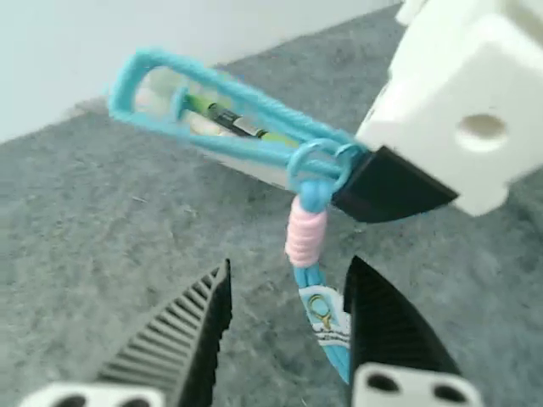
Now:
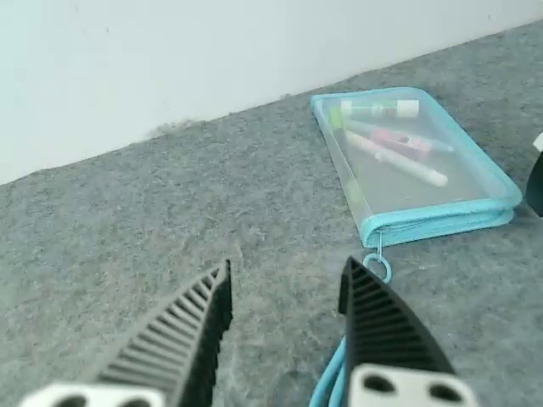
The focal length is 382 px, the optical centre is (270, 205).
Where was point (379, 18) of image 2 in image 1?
out of view
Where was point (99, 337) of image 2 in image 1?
[13, 343]
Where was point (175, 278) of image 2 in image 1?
[98, 267]
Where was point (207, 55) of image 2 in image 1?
[122, 21]
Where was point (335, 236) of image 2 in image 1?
[271, 206]
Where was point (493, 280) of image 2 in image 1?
[428, 235]
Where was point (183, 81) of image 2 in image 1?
[98, 52]
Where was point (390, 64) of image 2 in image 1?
[323, 25]
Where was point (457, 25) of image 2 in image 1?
out of view
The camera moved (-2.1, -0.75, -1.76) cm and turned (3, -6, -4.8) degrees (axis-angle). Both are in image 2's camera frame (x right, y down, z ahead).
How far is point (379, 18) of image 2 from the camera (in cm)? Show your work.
Same point in image 1: out of view, so can't triangulate
Depth: about 44.2 cm
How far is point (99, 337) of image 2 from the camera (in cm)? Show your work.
Same point in image 1: (13, 343)
Lens distortion: small
With the camera's turn undone = (13, 343) rotated by (-3, 6, 4.8) degrees = (53, 337)
Disparity in x = 53 - 99 = -46 px
Pixels from centre = 53 - 270 = -217 px
Depth = (focal length * move right - pixels from centre * move ahead) / disparity = (382 * (-2.1) - (-217) * (-1.76)) / (-46) = (-802.2 - 381.92) / (-46) = -1184.12 / (-46) = 25.7 cm
